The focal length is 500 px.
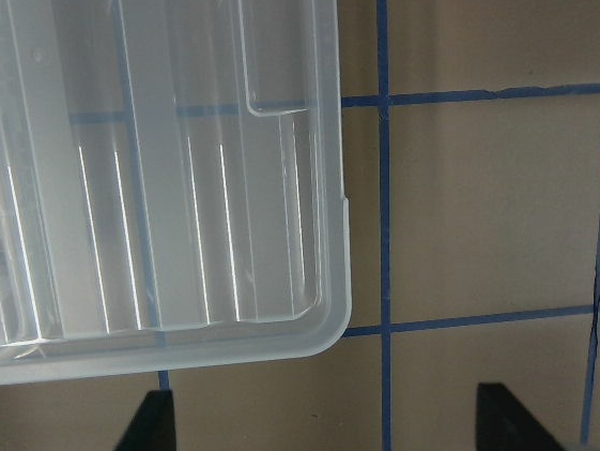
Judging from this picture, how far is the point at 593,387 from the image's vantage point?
0.591 meters

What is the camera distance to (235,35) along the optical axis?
45.9 cm

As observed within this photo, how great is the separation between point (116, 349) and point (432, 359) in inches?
13.95

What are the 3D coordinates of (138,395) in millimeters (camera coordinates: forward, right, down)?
(528, -172, 181)

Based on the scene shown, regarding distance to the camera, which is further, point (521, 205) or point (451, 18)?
point (521, 205)

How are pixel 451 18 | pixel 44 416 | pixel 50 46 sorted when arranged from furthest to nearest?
pixel 44 416, pixel 451 18, pixel 50 46

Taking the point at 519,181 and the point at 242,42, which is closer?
the point at 242,42

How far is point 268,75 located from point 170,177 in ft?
0.446

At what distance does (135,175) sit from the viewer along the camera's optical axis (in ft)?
1.560

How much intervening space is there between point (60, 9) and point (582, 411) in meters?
0.705

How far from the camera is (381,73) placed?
0.482 meters

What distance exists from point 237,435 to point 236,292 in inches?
6.55

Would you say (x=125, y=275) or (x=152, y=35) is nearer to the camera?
(x=152, y=35)

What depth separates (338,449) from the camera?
57.0cm

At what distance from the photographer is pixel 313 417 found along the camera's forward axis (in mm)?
557

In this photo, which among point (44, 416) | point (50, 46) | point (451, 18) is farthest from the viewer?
point (44, 416)

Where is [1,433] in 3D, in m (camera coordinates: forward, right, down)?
(0.519, -0.316, 0.220)

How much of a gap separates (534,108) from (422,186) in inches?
5.35

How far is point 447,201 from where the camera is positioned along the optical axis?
519 millimetres

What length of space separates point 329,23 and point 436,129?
24.2 cm

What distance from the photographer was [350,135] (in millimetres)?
492

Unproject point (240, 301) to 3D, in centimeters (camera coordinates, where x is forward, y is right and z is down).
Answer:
(51.7, -6.2, 7.9)

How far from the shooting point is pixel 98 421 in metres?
0.529
